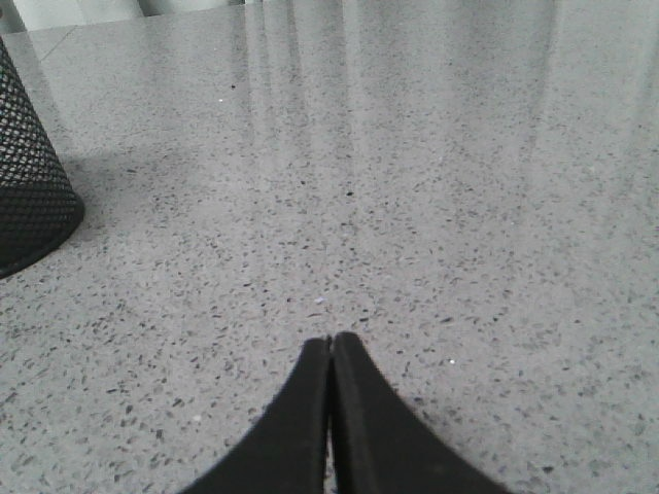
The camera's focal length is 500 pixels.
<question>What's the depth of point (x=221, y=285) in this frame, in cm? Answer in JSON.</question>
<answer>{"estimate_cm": 19.5}</answer>
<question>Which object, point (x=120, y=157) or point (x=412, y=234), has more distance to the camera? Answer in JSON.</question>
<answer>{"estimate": "point (x=120, y=157)"}</answer>
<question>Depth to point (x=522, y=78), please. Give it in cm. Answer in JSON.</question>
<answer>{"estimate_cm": 32.9}</answer>
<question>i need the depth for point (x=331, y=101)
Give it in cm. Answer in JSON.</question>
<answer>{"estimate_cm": 32.9}</answer>
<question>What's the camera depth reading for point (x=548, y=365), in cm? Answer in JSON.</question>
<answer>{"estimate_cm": 15.2}</answer>
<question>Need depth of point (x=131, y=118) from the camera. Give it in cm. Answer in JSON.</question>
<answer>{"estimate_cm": 33.4}</answer>
